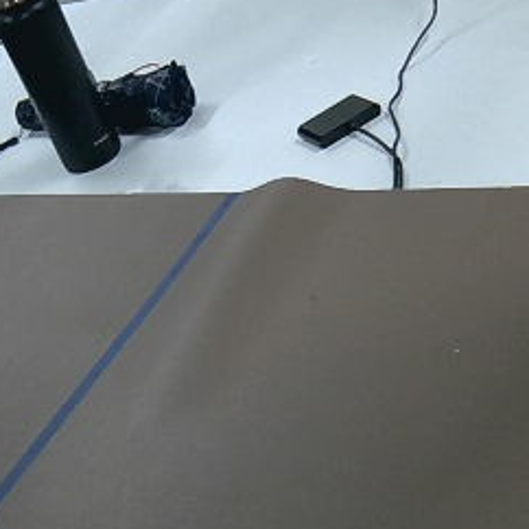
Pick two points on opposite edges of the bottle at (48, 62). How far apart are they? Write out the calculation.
Actual size ≈ 6.4 cm
Edge pixels: (21, 76), (76, 48)
Apparent size = √((76 - 21)² + (76 - 48)²) = 62 px
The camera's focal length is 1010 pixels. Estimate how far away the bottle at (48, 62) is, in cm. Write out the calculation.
Depth = focal length × actual size / apparent size = 1010 × 6.4 / 62 = 104.3 cm
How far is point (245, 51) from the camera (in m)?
1.223
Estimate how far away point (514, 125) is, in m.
0.897
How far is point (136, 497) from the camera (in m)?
0.548
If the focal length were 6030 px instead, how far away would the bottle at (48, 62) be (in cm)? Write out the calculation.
Depth = focal length × actual size / apparent size = 6030 × 6.4 / 62 = 622.5 cm
